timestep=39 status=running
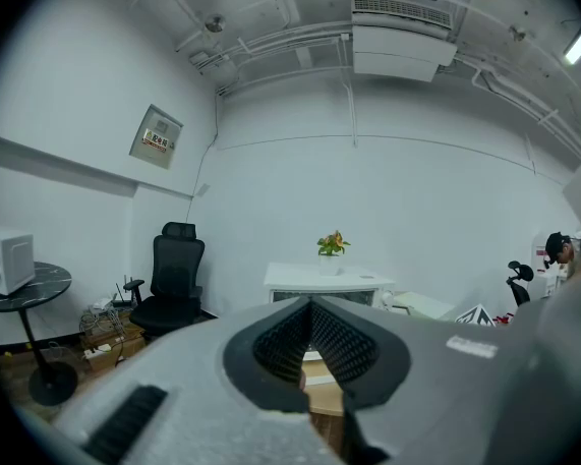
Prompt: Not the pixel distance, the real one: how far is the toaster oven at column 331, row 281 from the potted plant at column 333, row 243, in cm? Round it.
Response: 12 cm

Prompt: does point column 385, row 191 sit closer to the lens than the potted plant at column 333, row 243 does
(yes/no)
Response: no

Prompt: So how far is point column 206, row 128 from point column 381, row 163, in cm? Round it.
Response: 205 cm

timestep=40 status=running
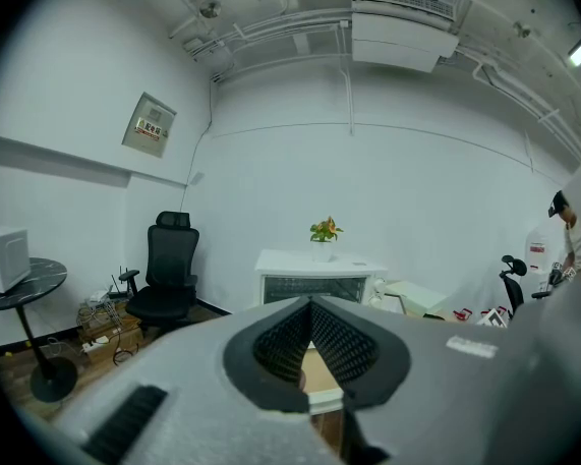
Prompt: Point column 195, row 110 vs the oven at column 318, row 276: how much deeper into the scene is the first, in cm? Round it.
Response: 98 cm

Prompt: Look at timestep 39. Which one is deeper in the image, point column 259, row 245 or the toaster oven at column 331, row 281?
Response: point column 259, row 245

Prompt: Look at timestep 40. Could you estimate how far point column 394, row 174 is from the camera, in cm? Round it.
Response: 106 cm

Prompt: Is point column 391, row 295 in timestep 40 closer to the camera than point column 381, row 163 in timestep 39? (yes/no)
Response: yes

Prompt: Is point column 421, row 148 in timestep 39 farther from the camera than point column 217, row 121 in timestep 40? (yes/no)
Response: no

